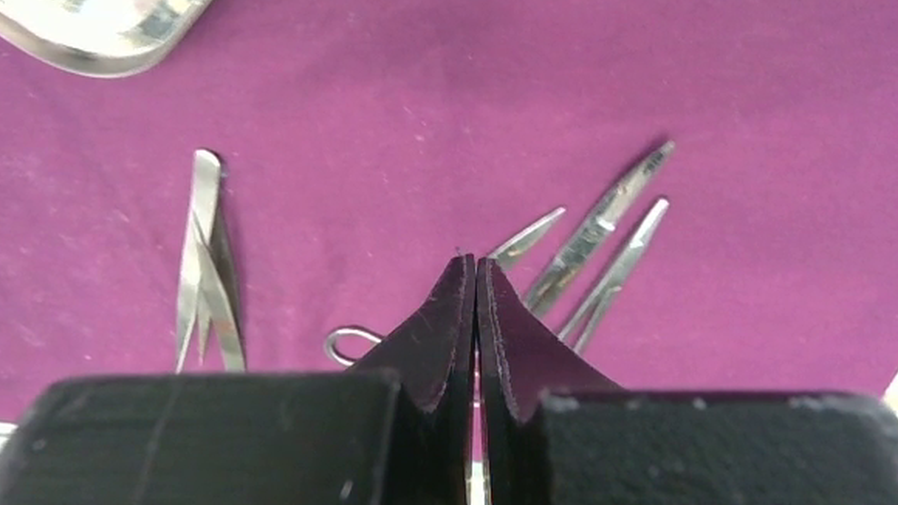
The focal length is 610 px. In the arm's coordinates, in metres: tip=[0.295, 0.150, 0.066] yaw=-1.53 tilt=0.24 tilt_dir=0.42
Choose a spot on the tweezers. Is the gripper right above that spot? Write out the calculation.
Tweezers: pixel (209, 292)
Where the gripper would land: (493, 143)
Gap right in the image ≈ -0.116 m
Gap up in the image ≈ -0.078 m
Image right, in the arm's axes = (cos(yaw), sin(yaw)) = (cos(-1.53), sin(-1.53)) = (0.041, -0.999)
Image up, in the arm's axes = (-sin(yaw), cos(yaw)) = (0.999, 0.041)
Move = gap right · image right + gap up · image up = -0.116 · (0.041, -0.999) + (-0.078) · (0.999, 0.041) = (-0.083, 0.113) m
Goal = tip + move = (0.295, 0.150) + (-0.083, 0.113) = (0.212, 0.263) m
Distance to move = √((-0.083)² + 0.113²) = 0.140 m
Lined up (within 0.02 m)? 0.140 ≥ 0.02, so no
